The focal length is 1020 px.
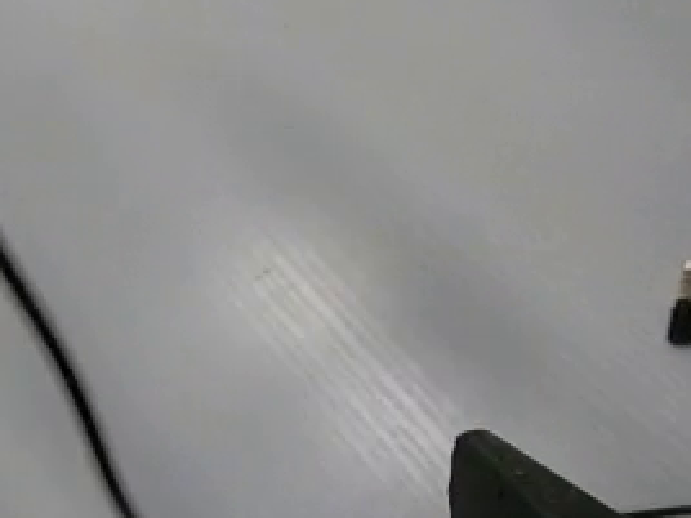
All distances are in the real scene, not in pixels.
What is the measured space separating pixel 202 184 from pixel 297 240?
0.163ft

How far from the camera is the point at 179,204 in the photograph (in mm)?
403

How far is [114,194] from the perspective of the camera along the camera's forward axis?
41.2 cm

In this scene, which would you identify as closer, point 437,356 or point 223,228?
point 437,356

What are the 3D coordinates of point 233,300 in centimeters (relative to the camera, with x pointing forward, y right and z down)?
(38.0, -4.3, 1.6)

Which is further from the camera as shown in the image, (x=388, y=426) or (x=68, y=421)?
(x=68, y=421)

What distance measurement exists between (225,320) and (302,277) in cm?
3.3

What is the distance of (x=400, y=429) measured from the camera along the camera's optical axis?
1.136ft

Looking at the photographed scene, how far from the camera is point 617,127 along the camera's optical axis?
37.3cm

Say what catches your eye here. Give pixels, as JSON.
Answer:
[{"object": "cable", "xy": [37, 313]}]

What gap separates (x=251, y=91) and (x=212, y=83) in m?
0.018

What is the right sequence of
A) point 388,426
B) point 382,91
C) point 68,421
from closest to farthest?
1. point 388,426
2. point 68,421
3. point 382,91

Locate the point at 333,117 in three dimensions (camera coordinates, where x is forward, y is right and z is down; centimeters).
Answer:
(40.3, -0.6, -5.5)

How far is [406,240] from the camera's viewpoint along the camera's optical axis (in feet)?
1.226

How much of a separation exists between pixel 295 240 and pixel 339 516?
10.5cm

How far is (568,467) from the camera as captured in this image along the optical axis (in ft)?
1.080

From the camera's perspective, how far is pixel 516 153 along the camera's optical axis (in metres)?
0.378

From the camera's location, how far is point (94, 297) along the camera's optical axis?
39.5 cm
